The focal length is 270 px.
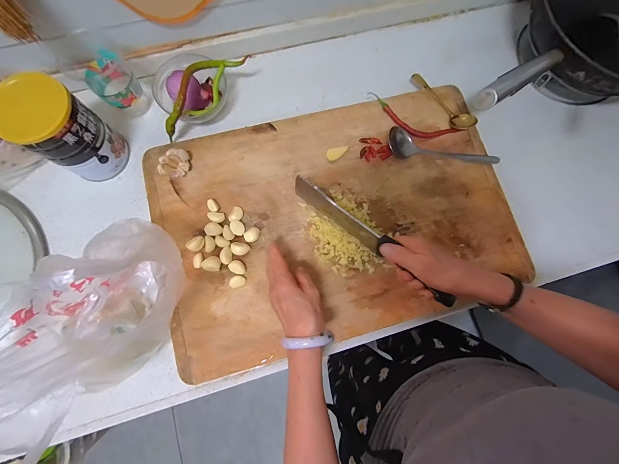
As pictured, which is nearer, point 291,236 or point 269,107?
point 291,236

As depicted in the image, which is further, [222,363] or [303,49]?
[303,49]

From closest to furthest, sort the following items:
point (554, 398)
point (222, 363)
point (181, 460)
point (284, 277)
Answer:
point (554, 398), point (284, 277), point (222, 363), point (181, 460)

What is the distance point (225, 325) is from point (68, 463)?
35.6 cm

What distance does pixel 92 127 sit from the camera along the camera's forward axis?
1.351ft

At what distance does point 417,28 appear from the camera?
0.582 metres

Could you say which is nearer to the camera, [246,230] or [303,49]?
[246,230]

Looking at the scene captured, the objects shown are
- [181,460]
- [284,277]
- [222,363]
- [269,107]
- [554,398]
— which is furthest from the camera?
[181,460]

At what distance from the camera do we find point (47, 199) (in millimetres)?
474

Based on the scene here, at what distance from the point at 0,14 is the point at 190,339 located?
486mm

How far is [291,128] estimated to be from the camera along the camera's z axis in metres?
0.496

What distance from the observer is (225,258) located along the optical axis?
0.441m

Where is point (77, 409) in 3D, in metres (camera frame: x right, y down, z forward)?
(-0.360, 0.275, 0.425)

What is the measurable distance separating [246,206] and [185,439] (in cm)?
115.6

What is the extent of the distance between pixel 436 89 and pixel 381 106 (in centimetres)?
11.6

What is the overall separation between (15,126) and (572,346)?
0.714 metres

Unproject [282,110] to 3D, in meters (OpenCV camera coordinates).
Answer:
(-0.053, -0.236, 0.532)

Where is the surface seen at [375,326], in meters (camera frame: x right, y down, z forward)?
(0.106, 0.152, 0.440)

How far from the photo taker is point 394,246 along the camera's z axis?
35.0cm

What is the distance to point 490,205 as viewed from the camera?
48.4cm

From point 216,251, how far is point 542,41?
0.686 metres

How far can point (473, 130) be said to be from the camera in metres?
0.505

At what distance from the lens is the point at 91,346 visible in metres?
0.375
